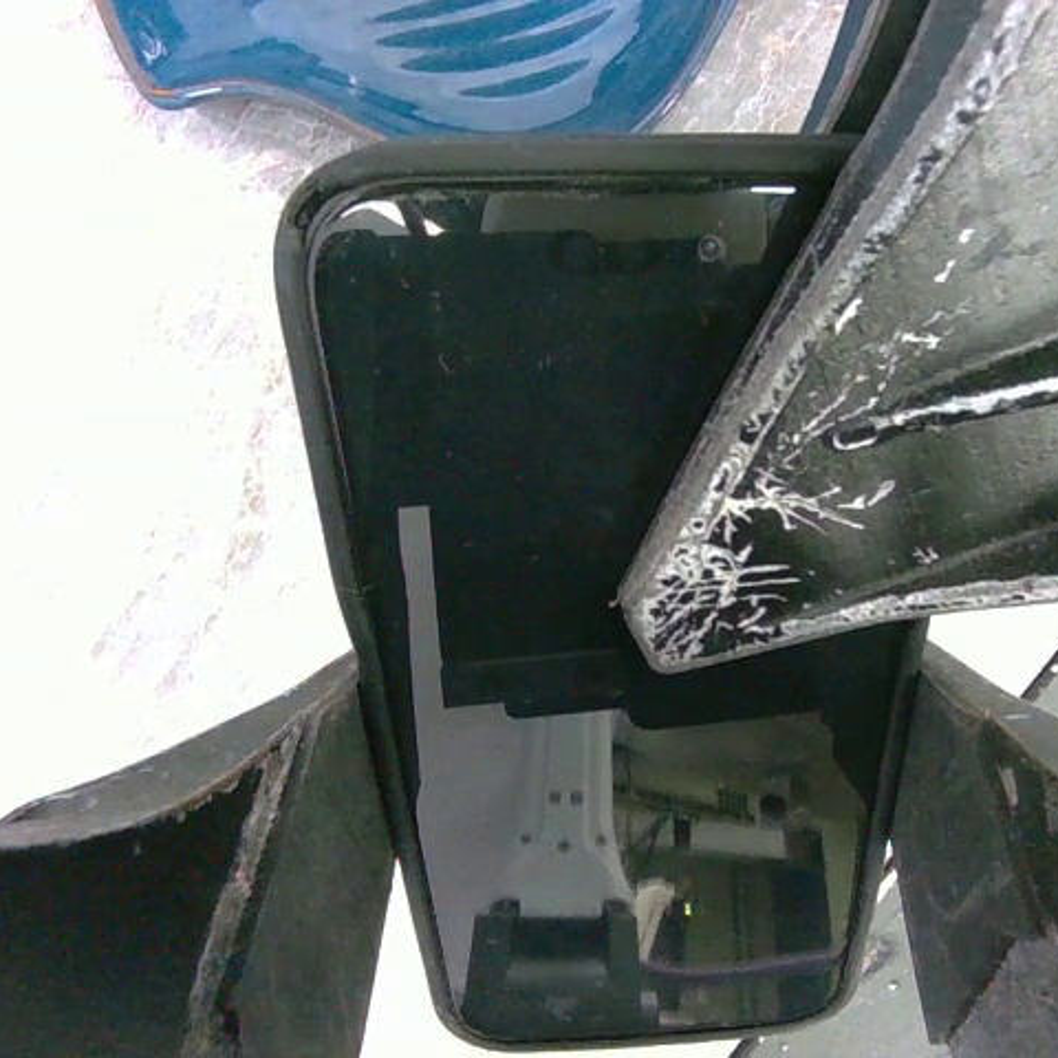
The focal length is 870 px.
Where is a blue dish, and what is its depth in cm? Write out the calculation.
Pixel: (430, 67)
Opposite edges: (128, 68), (699, 68)
Apparent span = 699 - 128 = 571 px
True span: about 14.6 cm
Distance from the camera = focal length * true span / apparent span = 870 * 14.6 / 571 = 22.2 cm
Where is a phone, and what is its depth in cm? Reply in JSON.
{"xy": [640, 849], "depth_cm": 12.5}
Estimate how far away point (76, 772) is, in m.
0.247
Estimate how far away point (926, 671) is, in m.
0.116
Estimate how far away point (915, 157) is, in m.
0.070
